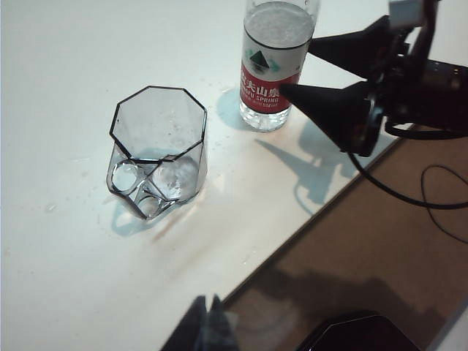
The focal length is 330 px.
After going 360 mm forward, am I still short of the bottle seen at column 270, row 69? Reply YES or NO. NO
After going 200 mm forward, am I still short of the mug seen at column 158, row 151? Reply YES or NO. YES
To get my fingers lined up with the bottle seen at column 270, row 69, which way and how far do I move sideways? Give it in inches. 1.4 in right
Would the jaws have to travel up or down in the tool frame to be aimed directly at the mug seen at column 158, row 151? down
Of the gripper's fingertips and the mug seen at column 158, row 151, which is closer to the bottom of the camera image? the gripper's fingertips
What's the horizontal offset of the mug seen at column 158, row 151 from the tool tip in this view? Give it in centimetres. 8.7 cm left
